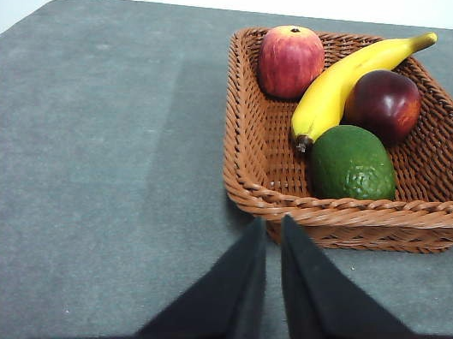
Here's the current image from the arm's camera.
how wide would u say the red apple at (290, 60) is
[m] ~0.067 meters
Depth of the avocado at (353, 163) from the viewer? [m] ~0.251 meters
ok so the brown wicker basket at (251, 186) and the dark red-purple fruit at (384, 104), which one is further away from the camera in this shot the dark red-purple fruit
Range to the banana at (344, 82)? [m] ~0.371 meters
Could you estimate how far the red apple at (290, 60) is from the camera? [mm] ~379 millimeters
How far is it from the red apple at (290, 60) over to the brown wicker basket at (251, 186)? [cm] ~19.4 centimeters
